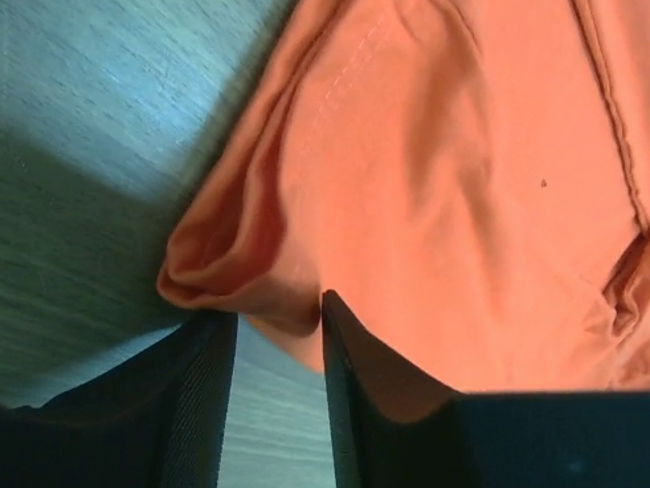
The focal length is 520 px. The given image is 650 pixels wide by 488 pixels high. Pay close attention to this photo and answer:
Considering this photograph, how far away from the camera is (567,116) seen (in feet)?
0.770

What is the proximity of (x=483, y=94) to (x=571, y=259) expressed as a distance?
18.6cm

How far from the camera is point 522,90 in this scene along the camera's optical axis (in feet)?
0.660

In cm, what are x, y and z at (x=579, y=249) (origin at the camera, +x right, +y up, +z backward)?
(14.9, -0.3, -31.2)

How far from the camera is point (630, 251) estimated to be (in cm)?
38.2

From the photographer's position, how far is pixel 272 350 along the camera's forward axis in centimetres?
17.6

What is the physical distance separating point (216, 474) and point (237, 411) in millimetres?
56

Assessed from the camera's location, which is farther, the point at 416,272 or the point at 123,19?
the point at 416,272

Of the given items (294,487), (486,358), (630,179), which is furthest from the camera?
(630,179)

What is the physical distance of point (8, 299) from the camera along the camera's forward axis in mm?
107

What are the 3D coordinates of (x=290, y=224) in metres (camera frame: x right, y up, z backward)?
(-0.009, 0.005, -0.130)

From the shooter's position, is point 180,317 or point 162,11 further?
point 180,317

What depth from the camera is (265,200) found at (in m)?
0.129

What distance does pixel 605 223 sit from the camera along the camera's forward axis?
1.072ft

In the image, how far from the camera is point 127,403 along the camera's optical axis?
71 millimetres

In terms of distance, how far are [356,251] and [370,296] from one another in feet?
0.071

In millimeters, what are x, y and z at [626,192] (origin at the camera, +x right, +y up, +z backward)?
(188, 32, -331)

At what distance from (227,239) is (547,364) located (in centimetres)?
28.7

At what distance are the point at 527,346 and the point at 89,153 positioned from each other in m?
0.277

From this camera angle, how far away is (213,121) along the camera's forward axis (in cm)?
12.3

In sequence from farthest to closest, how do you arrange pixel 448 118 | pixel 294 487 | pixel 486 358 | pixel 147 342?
pixel 486 358
pixel 294 487
pixel 448 118
pixel 147 342

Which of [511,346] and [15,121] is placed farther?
[511,346]
